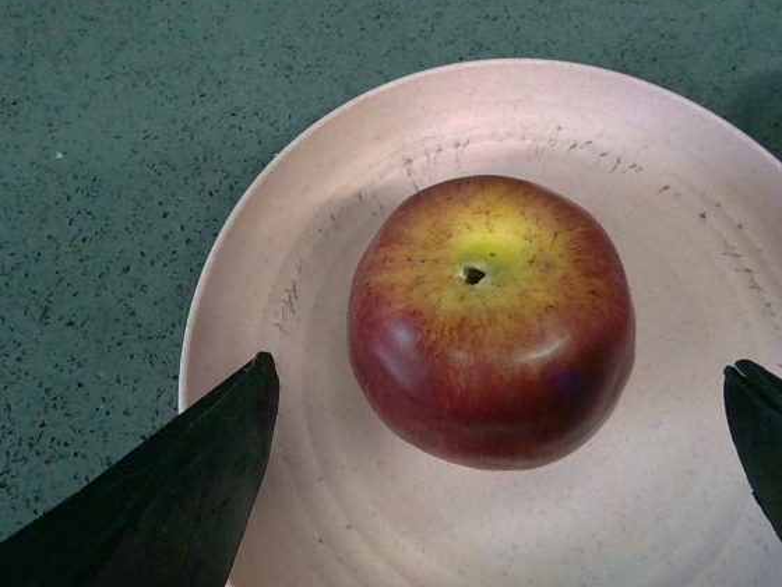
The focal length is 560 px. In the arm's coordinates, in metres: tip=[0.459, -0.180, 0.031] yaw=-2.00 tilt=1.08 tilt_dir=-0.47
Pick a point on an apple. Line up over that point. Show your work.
Apple: pixel (492, 324)
Where the gripper would land: (479, 409)
Gap right in the picture ≈ 0.001 m
Gap up in the picture ≈ 0.016 m
Picture right, in the arm's axes = (cos(yaw), sin(yaw)) = (cos(-2.00), sin(-2.00)) = (-0.416, -0.909)
Picture up, in the arm's axes = (-sin(yaw), cos(yaw)) = (0.909, -0.416)
Move = gap right × picture right + gap up × picture up = 0.001 × (-0.416, -0.909) + 0.016 × (0.909, -0.416) = (0.014, -0.008) m
Target = tip + move = (0.459, -0.180) + (0.014, -0.008) = (0.473, -0.188) m
Distance to move = √(0.014² + (-0.008)²) = 0.016 m
Lined up before moving (within 0.02 m)? 0.016 < 0.02, so yes
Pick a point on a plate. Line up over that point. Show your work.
Plate: pixel (740, 264)
Where the gripper would land: (479, 409)
Gap right in the picture ≈ 0.107 m
Gap up in the picture ≈ 0.072 m
Picture right, in the arm's axes = (cos(yaw), sin(yaw)) = (cos(-2.00), sin(-2.00)) = (-0.416, -0.909)
Picture up, in the arm's axes = (-sin(yaw), cos(yaw)) = (0.909, -0.416)
Move = gap right × picture right + gap up × picture up = 0.107 × (-0.416, -0.909) + 0.072 × (0.909, -0.416) = (0.021, -0.127) m
Target = tip + move = (0.459, -0.180) + (0.021, -0.127) = (0.480, -0.307) m
Distance to move = √(0.021² + (-0.127)²) = 0.129 m
Lined up before moving (within 0.02 m)? 0.129 ≥ 0.02, so no
